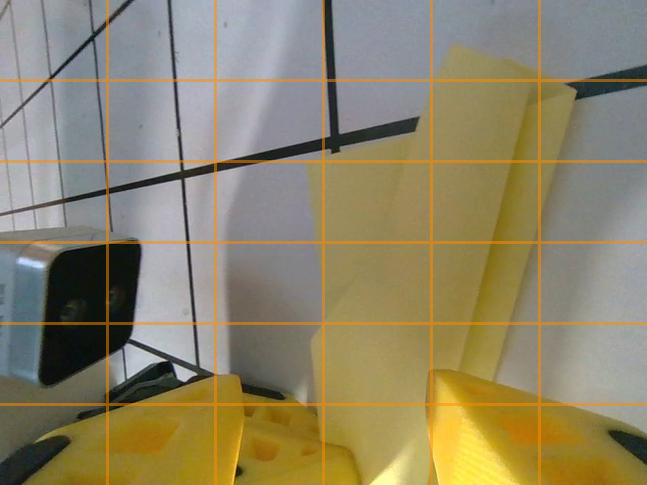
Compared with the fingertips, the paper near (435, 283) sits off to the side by 2.7 cm right.
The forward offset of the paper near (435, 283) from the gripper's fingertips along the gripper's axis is 2.0 cm.
